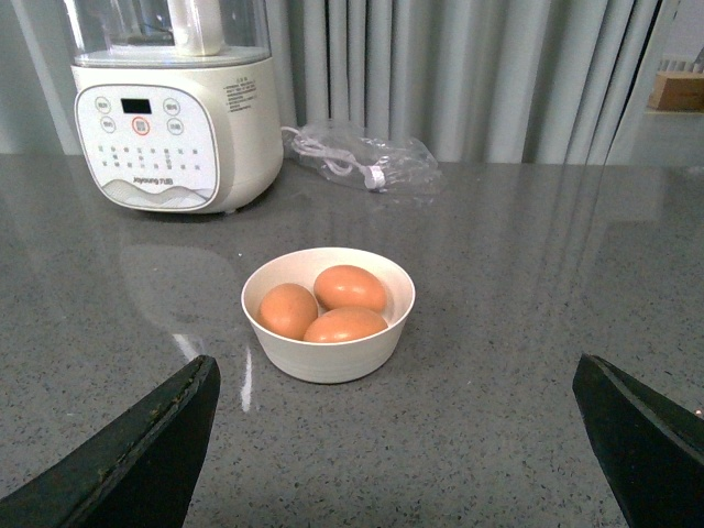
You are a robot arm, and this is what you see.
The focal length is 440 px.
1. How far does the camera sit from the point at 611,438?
about 3.5 in
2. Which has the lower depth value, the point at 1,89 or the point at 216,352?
the point at 216,352
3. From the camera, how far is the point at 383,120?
about 27.4 in
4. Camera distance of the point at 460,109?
about 27.0 in
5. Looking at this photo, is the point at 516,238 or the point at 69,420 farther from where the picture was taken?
the point at 516,238
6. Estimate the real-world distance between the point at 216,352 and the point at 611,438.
about 10.9 in
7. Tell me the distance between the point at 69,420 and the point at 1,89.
about 29.2 in
